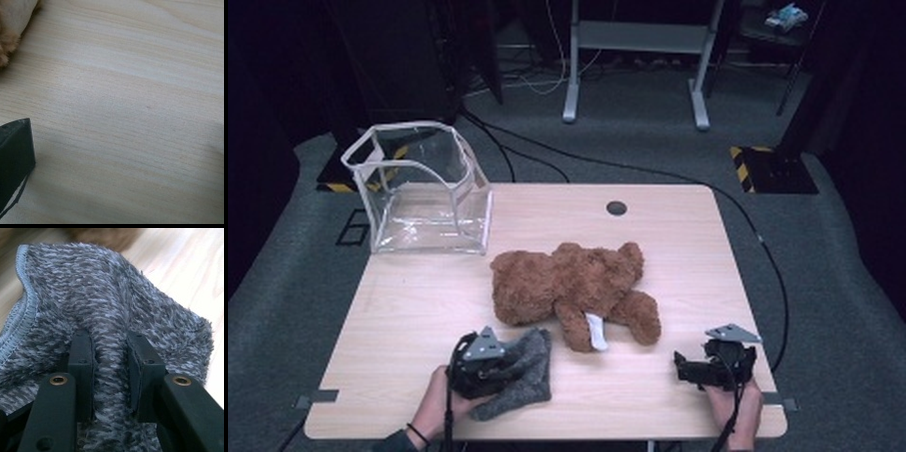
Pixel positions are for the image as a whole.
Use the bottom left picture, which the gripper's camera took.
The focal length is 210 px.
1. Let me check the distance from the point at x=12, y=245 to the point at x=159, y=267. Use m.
0.126 m
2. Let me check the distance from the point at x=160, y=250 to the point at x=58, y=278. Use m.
0.111 m
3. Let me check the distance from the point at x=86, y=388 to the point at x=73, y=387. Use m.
0.012 m
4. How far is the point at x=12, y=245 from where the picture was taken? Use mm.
168 mm
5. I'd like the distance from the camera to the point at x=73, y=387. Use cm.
6.7 cm
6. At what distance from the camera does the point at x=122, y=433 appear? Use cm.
8.8 cm
